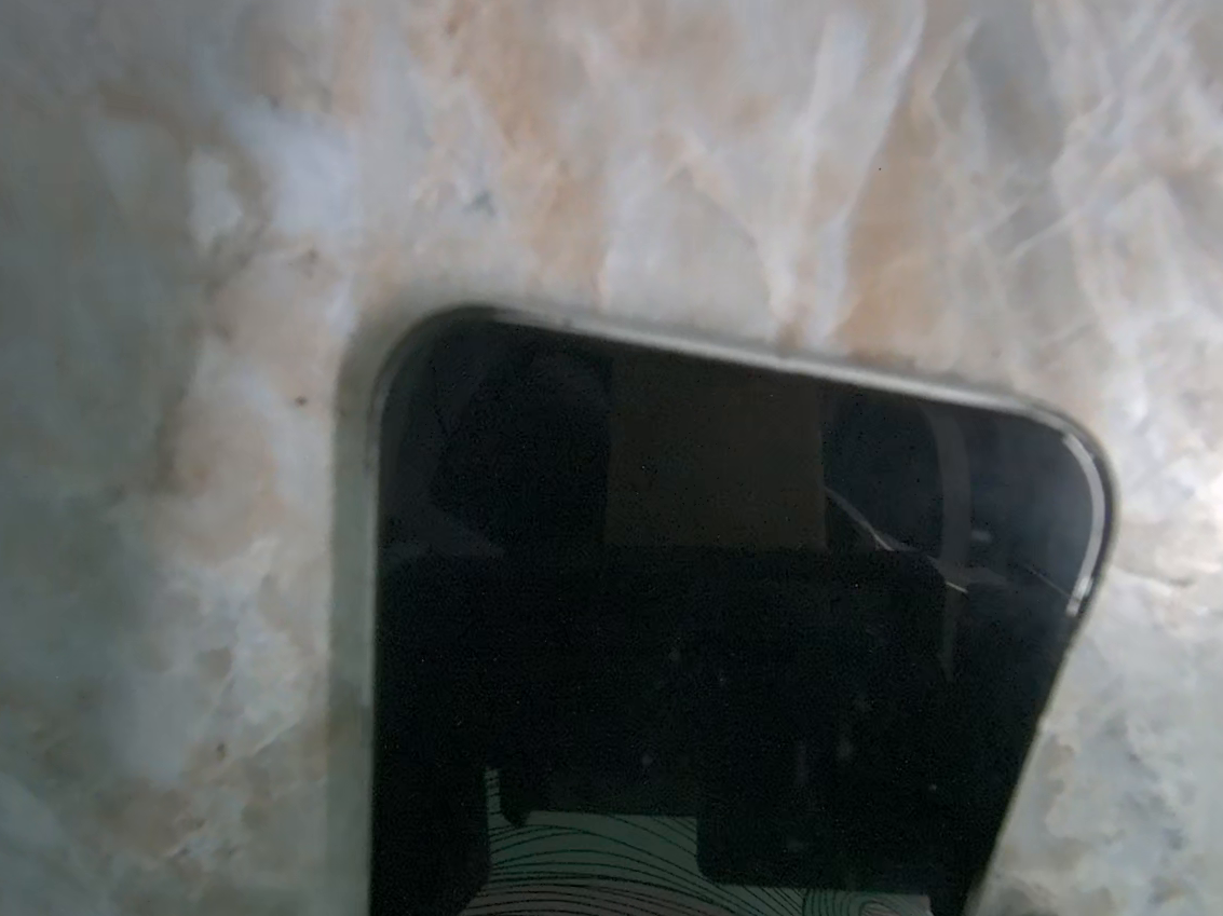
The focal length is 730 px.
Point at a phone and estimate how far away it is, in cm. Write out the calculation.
Location: (733, 580)
Endpoints: (375, 742), (1023, 761)
Span in pixels = sqrt((1023 - 375)^2 + (761 - 742)^2) = 648 px
Actual span ≈ 7.4 cm
Depth = focal length * actual span / span in pixels = 730 * 7.4 / 648 = 8.3 cm
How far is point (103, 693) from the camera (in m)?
0.090
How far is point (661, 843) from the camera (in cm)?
8.7
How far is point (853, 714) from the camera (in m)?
0.081
